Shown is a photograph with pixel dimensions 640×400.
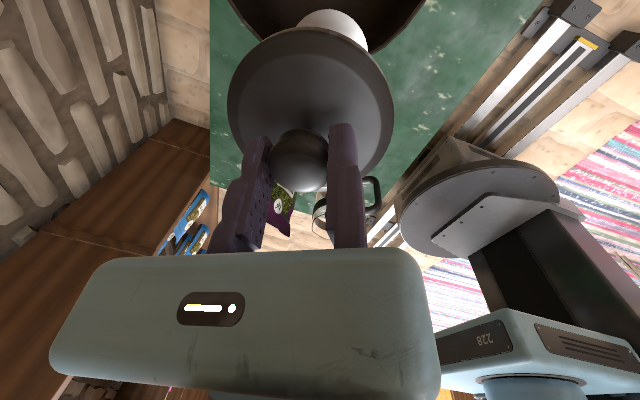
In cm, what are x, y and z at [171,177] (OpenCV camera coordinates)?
(-43.3, -6.6, 66.6)

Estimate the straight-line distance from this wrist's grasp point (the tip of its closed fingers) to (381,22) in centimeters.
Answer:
32.4

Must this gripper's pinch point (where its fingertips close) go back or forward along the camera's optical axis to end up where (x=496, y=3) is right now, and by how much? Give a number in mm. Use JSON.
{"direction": "forward", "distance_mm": 227}

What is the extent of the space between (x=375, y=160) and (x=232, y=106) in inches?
3.51

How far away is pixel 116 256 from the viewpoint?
0.491 m

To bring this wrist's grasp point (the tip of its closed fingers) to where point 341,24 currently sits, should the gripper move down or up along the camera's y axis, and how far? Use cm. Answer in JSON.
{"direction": "up", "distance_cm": 13.9}

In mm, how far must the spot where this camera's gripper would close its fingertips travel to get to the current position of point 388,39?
255

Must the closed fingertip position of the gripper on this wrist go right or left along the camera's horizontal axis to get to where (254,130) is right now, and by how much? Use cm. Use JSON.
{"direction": "left", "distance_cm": 4.4}

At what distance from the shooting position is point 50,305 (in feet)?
1.337

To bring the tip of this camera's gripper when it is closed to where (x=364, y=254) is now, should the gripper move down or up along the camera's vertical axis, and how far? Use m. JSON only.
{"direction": "down", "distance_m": 0.045}

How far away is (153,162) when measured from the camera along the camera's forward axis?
0.679 metres

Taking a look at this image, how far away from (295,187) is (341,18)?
0.200 metres

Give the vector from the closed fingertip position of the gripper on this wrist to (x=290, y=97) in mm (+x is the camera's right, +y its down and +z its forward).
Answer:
(-21, -22, 3)

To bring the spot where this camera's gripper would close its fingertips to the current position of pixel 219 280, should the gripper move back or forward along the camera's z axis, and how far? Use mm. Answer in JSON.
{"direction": "back", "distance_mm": 53}

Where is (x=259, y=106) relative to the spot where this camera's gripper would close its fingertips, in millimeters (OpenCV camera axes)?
(-38, -19, 8)

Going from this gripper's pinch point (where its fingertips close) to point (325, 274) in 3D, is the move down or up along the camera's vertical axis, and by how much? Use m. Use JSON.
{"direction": "down", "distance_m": 0.049}

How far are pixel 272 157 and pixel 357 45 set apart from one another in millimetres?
67

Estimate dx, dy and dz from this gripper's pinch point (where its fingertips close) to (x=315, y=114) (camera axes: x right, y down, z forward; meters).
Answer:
(-0.008, -0.015, 0.008)

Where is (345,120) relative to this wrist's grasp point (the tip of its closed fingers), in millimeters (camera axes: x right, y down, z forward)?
(8, -12, 9)

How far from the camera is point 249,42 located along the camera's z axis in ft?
1.332
